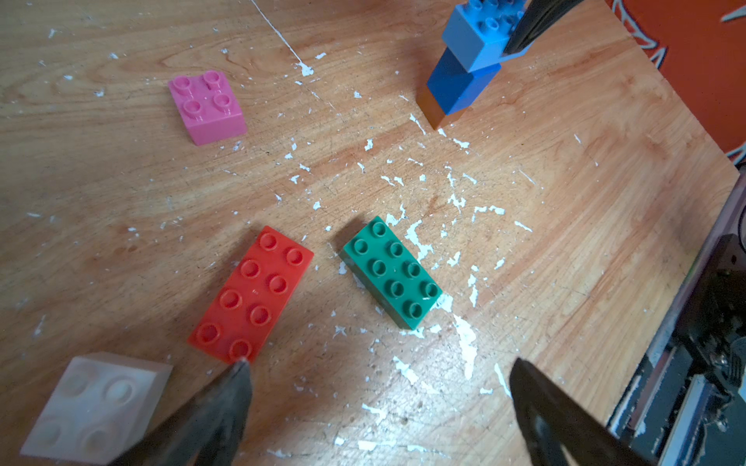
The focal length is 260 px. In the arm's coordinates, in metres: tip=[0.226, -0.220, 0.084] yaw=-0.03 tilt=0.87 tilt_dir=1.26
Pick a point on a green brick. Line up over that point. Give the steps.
Green brick: at (377, 256)
Going straight down, the gripper lands at: (340, 356)
Error right in the picture ~ 0.016 m
Error up in the picture ~ 0.055 m
Picture right, in the arm's axes = (cos(yaw), sin(yaw)) = (cos(-0.03), sin(-0.03)) = (1.000, -0.030)
Picture up, in the arm's axes = (-sin(yaw), cos(yaw)) = (0.030, 1.000)
Move = error right * picture right + error up * picture up = 0.016 * (1.000, -0.030) + 0.055 * (0.030, 1.000) = (0.018, 0.055) m
New position = tip + move = (0.226, -0.220) + (0.018, 0.055) = (0.244, -0.165) m
Distance to move = sqrt(0.018**2 + 0.055**2) = 0.058 m
Lined up to begin with (within 0.02 m)? 0.058 >= 0.02, so no
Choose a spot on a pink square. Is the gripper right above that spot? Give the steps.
Pink square: at (208, 107)
Going straight down, the gripper lands at: (340, 356)
Error right in the picture ~ -0.091 m
Error up in the picture ~ 0.131 m
Picture right, in the arm's axes = (cos(yaw), sin(yaw)) = (cos(-0.03), sin(-0.03)) = (1.000, -0.030)
Picture up, in the arm's axes = (-sin(yaw), cos(yaw)) = (0.030, 1.000)
Move = error right * picture right + error up * picture up = -0.091 * (1.000, -0.030) + 0.131 * (0.030, 1.000) = (-0.087, 0.134) m
New position = tip + move = (0.226, -0.220) + (-0.087, 0.134) = (0.139, -0.086) m
Distance to move = sqrt((-0.087)**2 + 0.134**2) = 0.160 m
Lined up (within 0.02 m)? 0.160 >= 0.02, so no
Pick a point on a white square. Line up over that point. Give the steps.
White square: at (94, 418)
Going straight down, the gripper lands at: (340, 356)
Error right in the picture ~ -0.105 m
Error up in the picture ~ -0.018 m
Picture right, in the arm's axes = (cos(yaw), sin(yaw)) = (cos(-0.03), sin(-0.03)) = (1.000, -0.030)
Picture up, in the arm's axes = (-sin(yaw), cos(yaw)) = (0.030, 1.000)
Move = error right * picture right + error up * picture up = -0.105 * (1.000, -0.030) + (-0.018) * (0.030, 1.000) = (-0.106, -0.015) m
New position = tip + move = (0.226, -0.220) + (-0.106, -0.015) = (0.120, -0.235) m
Distance to move = sqrt((-0.106)**2 + (-0.015)**2) = 0.107 m
Lined up to begin with (within 0.02 m)? 0.107 >= 0.02, so no
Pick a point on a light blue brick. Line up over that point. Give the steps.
Light blue brick: at (480, 26)
Going straight down, the gripper lands at: (340, 356)
Error right in the picture ~ 0.064 m
Error up in the picture ~ 0.180 m
Picture right, in the arm's axes = (cos(yaw), sin(yaw)) = (cos(-0.03), sin(-0.03)) = (1.000, -0.030)
Picture up, in the arm's axes = (-sin(yaw), cos(yaw)) = (0.030, 1.000)
Move = error right * picture right + error up * picture up = 0.064 * (1.000, -0.030) + 0.180 * (0.030, 1.000) = (0.069, 0.178) m
New position = tip + move = (0.226, -0.220) + (0.069, 0.178) = (0.295, -0.042) m
Distance to move = sqrt(0.069**2 + 0.178**2) = 0.191 m
Lined up to begin with (within 0.02 m)? 0.191 >= 0.02, so no
